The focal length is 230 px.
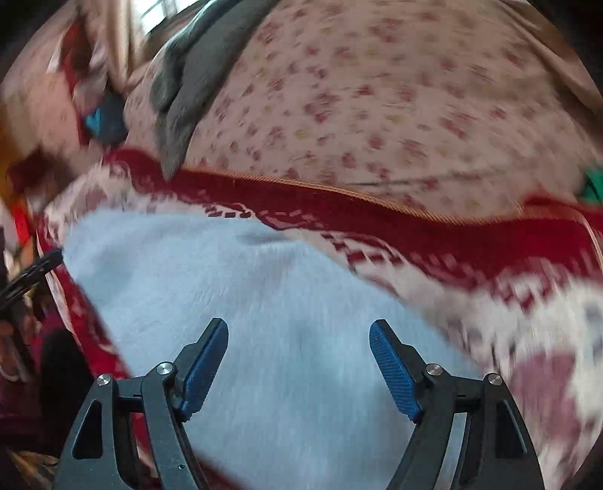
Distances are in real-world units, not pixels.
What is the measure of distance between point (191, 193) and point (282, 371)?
0.50m

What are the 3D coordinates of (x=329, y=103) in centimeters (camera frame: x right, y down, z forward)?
(5.7, -28.4, 35.2)

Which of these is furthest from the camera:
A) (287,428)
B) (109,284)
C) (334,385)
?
(109,284)

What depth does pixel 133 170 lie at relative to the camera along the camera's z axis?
579mm

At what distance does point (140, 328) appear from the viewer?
219 millimetres

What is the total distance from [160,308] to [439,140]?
47.4cm

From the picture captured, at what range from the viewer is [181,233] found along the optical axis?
310 mm

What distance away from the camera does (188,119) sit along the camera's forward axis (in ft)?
1.55

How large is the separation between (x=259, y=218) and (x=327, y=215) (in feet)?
0.39

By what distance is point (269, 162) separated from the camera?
17.30 inches

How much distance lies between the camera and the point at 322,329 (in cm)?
19.4

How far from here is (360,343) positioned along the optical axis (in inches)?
6.93

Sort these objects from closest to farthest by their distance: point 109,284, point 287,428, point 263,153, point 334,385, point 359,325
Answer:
point 287,428, point 334,385, point 359,325, point 109,284, point 263,153

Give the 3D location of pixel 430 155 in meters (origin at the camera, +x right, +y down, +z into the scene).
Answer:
(0.215, -0.169, 0.306)

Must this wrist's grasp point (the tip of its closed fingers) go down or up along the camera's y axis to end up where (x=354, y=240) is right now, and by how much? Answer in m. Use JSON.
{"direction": "up", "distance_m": 0.064}

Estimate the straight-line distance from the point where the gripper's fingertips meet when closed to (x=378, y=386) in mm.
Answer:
76

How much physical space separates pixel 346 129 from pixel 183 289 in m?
0.36

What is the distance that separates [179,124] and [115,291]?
451 mm

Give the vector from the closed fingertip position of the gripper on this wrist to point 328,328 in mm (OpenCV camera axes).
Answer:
(24, 24, 64)

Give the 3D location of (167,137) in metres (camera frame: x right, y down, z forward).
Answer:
(-0.362, -0.335, 0.500)

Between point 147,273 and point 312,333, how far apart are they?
0.24m

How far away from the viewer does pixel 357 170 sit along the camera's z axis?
0.37 m

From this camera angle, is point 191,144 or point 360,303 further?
point 191,144

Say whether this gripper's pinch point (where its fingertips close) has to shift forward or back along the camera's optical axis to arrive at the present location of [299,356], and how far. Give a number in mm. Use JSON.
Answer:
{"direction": "forward", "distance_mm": 50}

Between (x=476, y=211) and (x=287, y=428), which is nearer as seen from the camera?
(x=287, y=428)

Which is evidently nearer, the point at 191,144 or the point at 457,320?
the point at 457,320

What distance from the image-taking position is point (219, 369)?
170 millimetres
